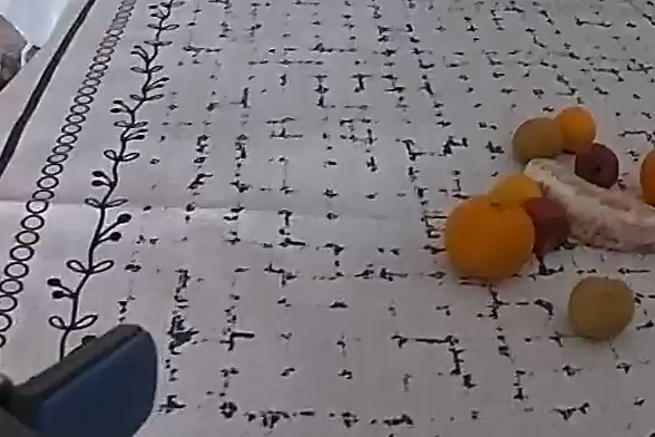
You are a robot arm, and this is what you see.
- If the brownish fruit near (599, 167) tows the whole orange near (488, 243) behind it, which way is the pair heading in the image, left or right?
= right
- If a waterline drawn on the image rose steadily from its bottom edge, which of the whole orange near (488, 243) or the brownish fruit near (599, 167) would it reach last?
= the brownish fruit
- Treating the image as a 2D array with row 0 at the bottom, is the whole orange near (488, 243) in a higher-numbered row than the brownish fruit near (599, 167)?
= no
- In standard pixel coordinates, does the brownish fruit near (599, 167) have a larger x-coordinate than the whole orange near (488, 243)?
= yes
